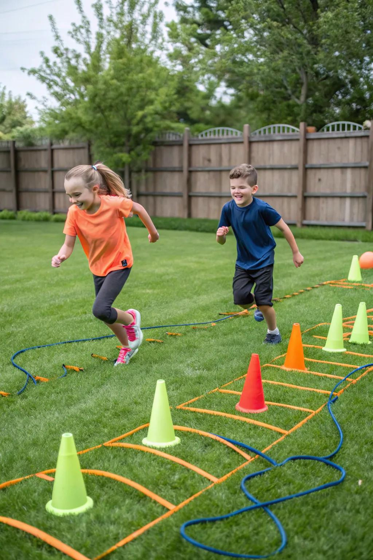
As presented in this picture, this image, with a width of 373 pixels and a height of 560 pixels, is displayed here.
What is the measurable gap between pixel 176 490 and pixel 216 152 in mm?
16827

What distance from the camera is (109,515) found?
2543 millimetres

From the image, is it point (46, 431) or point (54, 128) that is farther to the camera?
point (54, 128)

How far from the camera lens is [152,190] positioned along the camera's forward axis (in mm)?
20625

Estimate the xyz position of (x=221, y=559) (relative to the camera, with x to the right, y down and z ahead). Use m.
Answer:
(0.14, 1.10, 2.21)

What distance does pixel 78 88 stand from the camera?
21.3m

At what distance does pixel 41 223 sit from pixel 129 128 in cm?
494

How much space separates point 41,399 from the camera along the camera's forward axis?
4121 millimetres

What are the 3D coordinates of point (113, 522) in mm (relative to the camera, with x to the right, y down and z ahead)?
(-325, 1079, 2494)

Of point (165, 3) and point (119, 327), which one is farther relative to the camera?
point (165, 3)

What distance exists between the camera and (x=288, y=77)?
2220 cm

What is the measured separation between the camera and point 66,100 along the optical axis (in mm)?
22531

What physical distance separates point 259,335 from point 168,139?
15.4m

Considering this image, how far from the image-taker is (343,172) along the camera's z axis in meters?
16.3

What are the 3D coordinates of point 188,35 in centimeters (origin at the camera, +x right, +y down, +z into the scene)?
(10, -1189, 2730)

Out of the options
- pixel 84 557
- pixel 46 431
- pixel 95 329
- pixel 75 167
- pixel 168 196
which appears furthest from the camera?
pixel 168 196

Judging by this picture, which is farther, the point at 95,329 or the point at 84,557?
the point at 95,329

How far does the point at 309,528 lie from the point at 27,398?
2438 mm

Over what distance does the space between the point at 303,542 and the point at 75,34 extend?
24.2m

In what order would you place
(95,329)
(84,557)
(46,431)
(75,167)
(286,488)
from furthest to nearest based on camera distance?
(95,329) > (75,167) > (46,431) > (286,488) > (84,557)

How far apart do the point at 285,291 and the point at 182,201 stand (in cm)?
1214

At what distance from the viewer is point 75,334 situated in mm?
5973

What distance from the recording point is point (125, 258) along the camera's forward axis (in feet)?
16.7
